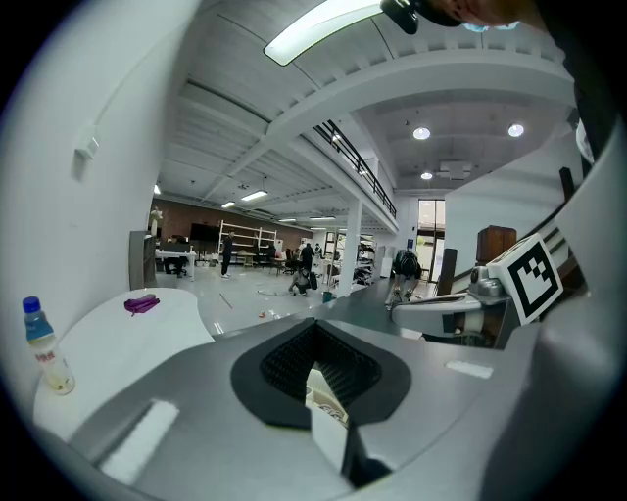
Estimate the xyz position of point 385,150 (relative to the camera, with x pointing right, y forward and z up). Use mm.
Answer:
(2918, 4891, 3829)

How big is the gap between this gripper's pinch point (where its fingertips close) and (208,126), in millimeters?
2715

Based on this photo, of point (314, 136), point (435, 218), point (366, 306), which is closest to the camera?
point (314, 136)

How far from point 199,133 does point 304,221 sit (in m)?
4.646

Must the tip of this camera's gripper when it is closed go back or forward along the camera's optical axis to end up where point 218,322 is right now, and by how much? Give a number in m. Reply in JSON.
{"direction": "forward", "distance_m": 1.874}

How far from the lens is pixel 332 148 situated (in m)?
2.258

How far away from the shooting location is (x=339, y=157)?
2.431 m

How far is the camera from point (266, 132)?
1552mm

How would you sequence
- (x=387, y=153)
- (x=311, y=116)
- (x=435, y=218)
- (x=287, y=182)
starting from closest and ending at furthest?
(x=311, y=116)
(x=287, y=182)
(x=387, y=153)
(x=435, y=218)

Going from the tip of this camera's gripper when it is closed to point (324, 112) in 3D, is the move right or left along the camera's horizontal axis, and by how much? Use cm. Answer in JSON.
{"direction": "right", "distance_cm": 11.4}

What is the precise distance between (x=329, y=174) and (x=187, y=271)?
4.749m

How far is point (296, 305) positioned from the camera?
3143 millimetres

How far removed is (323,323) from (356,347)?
0.110 feet

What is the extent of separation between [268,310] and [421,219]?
7663mm

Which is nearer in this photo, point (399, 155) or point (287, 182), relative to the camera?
point (287, 182)

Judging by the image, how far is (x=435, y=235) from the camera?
5.742 meters

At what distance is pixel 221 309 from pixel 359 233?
3.401 meters

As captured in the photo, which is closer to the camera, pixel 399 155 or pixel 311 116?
pixel 311 116

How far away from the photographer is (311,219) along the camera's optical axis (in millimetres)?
5553

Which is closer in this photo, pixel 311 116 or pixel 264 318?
pixel 311 116

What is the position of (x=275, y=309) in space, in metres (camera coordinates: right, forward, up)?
(-0.739, 2.832, -1.299)

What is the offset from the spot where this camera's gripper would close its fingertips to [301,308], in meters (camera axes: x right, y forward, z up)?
(-0.238, 2.921, -1.296)

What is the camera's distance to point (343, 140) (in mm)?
3074

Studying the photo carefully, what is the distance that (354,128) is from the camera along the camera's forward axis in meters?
3.827

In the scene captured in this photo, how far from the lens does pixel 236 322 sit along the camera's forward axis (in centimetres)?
211.9

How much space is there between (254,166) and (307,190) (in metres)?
1.597

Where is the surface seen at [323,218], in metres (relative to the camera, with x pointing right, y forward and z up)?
(0.445, 5.471, 1.044)
